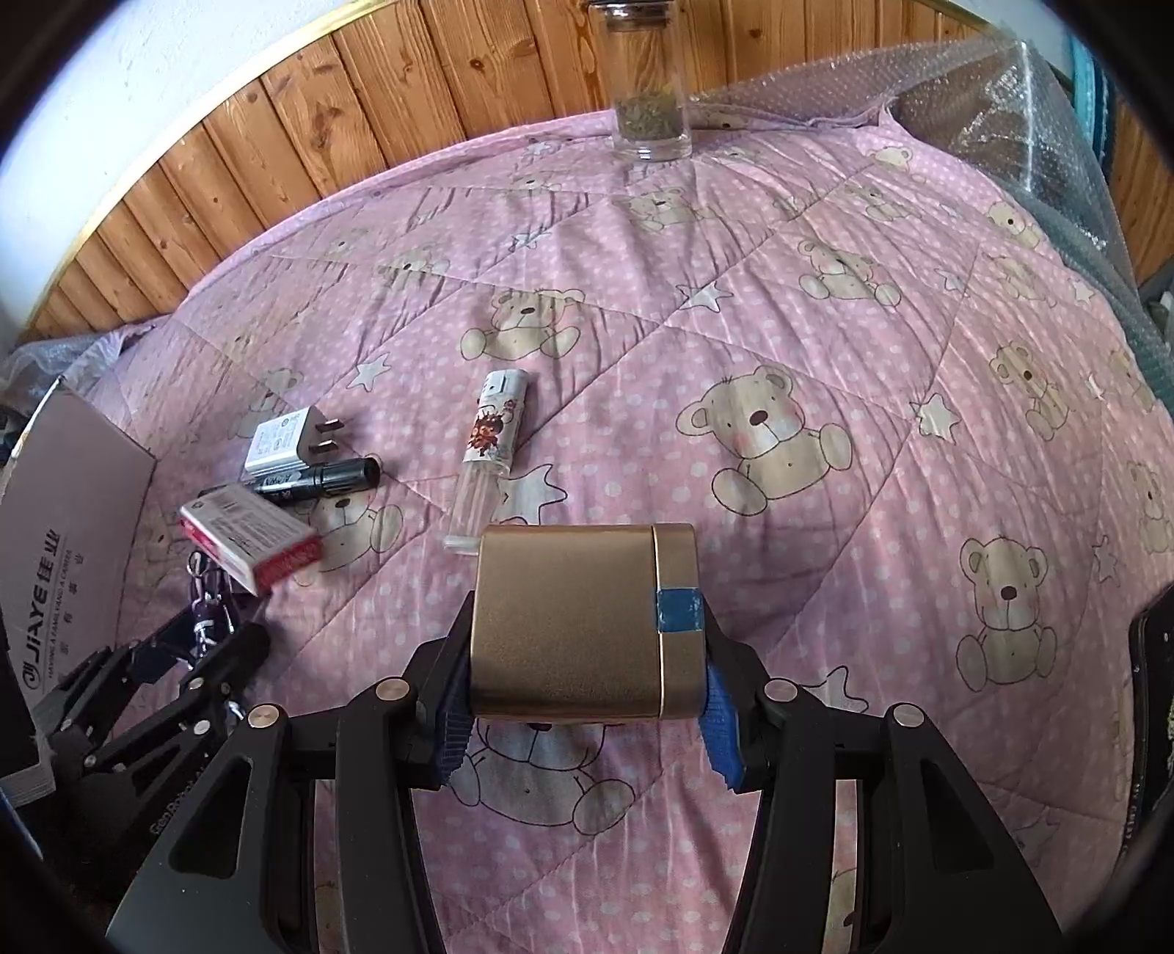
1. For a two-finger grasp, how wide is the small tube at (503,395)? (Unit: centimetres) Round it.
roughly 2 centimetres
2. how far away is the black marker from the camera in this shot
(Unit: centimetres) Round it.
roughly 17 centimetres
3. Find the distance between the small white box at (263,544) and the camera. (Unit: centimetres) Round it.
roughly 15 centimetres
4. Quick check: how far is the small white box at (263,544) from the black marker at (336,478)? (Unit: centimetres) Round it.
roughly 4 centimetres
